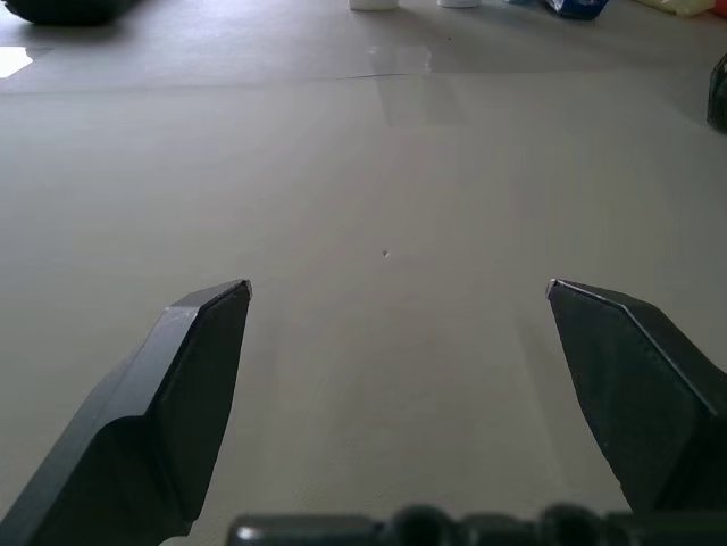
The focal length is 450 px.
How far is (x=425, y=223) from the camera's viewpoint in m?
0.178

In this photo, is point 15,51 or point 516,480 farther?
point 15,51

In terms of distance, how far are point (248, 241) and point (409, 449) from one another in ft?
0.321

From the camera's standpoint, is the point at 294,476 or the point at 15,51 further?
the point at 15,51

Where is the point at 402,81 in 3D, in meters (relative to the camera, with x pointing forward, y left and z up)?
(0.282, -0.025, 0.123)

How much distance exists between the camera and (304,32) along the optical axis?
1.161 ft

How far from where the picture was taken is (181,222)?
0.584 ft

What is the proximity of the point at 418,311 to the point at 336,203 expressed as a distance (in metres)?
0.067

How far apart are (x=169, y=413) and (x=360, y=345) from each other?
78mm

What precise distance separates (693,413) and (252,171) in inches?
7.32

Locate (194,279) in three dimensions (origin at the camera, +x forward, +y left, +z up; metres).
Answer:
(0.155, 0.059, -0.002)

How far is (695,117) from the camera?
0.824ft

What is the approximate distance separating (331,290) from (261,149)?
0.103 meters

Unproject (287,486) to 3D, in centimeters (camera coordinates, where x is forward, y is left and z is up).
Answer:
(10.4, 1.8, -5.0)

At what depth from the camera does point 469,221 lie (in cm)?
17.9

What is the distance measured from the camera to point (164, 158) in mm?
213

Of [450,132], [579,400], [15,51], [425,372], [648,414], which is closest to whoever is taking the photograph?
[648,414]

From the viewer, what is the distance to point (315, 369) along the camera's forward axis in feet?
0.424

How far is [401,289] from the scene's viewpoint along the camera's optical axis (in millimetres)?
152

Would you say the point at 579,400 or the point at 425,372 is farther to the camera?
the point at 425,372

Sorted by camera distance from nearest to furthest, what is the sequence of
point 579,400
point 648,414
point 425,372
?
point 648,414 < point 579,400 < point 425,372

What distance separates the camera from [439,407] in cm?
12.1

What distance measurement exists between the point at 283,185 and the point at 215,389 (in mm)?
131
